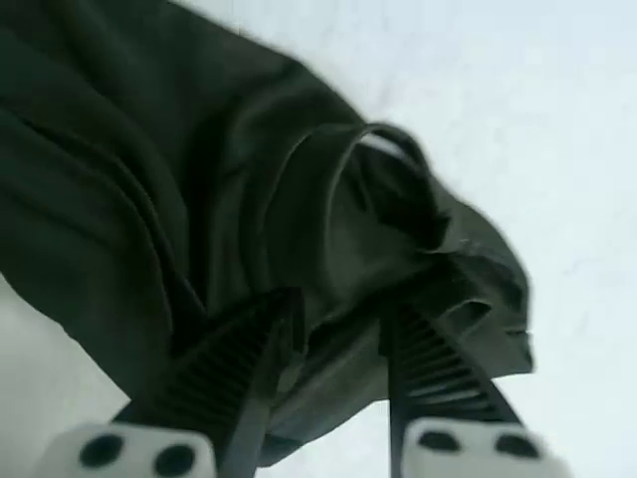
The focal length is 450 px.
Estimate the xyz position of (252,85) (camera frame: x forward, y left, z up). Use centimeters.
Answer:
(15.3, 2.6, 5.3)

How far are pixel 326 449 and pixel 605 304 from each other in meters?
0.129

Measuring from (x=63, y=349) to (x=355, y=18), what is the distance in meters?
0.163

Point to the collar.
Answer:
(383, 149)

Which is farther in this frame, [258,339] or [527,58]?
[527,58]

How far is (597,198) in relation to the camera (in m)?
0.185

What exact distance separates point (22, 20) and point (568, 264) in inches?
8.58

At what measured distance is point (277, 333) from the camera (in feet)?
0.377

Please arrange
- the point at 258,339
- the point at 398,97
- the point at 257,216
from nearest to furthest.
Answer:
the point at 258,339
the point at 257,216
the point at 398,97

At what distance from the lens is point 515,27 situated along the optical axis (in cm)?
17.8

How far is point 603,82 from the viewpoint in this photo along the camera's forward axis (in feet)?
0.603

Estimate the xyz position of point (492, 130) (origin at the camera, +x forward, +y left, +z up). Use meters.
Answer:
(0.178, -0.065, 0.043)

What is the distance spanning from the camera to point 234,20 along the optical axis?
16.4 cm

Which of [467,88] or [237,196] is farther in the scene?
[467,88]

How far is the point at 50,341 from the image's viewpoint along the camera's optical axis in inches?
6.40

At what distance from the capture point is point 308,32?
168 millimetres

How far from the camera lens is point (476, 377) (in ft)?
0.308

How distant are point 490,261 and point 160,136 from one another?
0.401 ft
